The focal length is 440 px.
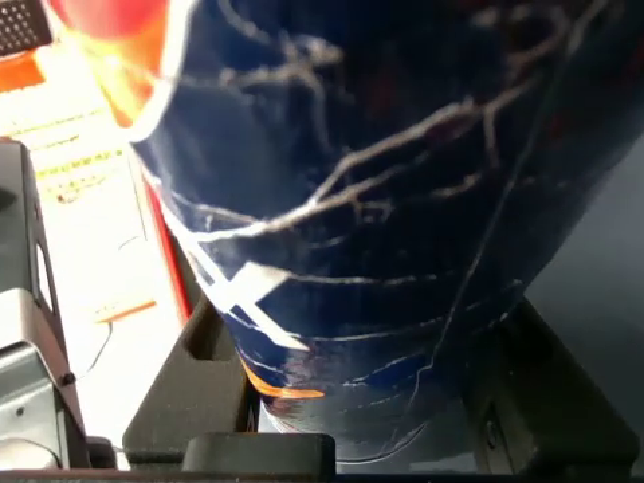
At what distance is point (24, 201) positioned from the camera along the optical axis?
0.464 m

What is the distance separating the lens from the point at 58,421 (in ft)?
1.007

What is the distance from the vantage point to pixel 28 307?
0.332 metres

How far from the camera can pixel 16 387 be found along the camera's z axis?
0.317 metres

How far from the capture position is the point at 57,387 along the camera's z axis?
32.4 cm

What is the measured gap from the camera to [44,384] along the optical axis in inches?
12.74
